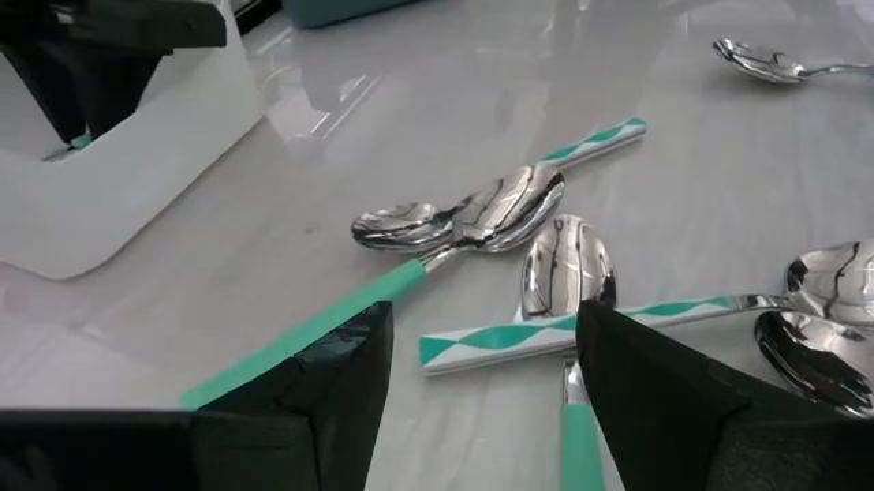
Input: how far ahead along the gripper direction is the silver spoon at [766, 63]
Output: 19.3 cm
Input: For the hand to aim right at the silver spoon at [766, 63], up or down according to its camera?
Output: up
Input: Need the left-right offset of the silver spoon at [766, 63] wrt the fingertips.
Output: right 18.7 cm
